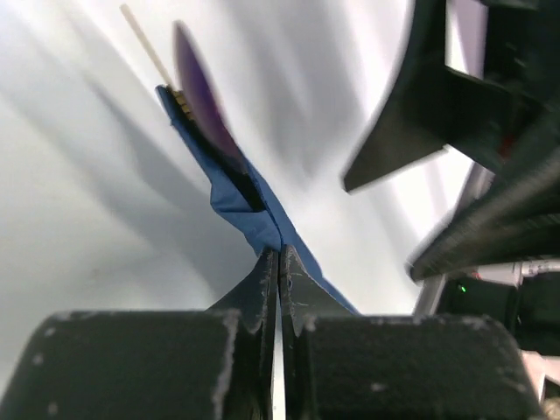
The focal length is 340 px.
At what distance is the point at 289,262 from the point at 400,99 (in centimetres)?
13.0

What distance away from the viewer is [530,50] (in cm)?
15.0

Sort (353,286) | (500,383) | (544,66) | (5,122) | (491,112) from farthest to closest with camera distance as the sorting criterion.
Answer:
(353,286) > (491,112) > (544,66) > (5,122) > (500,383)

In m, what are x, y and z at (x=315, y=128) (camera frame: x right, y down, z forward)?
(0.023, -0.060, 0.241)

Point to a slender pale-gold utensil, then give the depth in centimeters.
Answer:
(144,42), 15.3 centimeters

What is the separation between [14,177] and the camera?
12.2 centimetres

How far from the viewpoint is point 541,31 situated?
0.461 ft

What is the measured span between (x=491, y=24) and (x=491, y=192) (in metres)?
0.099

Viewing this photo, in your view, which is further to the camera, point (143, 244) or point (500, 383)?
point (143, 244)

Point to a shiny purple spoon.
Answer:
[199,87]

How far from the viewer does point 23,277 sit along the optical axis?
0.411 feet

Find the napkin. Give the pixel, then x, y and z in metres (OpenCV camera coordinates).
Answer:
[232,188], at (-0.019, -0.009, 0.131)

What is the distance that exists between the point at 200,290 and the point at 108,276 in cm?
4.8

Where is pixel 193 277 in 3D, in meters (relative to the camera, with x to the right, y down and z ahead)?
(-0.046, 0.034, 0.177)

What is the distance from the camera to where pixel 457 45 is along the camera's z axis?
0.433 meters

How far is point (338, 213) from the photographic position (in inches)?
10.42

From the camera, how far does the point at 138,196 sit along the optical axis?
0.155 metres

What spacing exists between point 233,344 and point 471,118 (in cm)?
21.2

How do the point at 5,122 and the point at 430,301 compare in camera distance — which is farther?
the point at 430,301

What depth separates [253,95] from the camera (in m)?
0.200
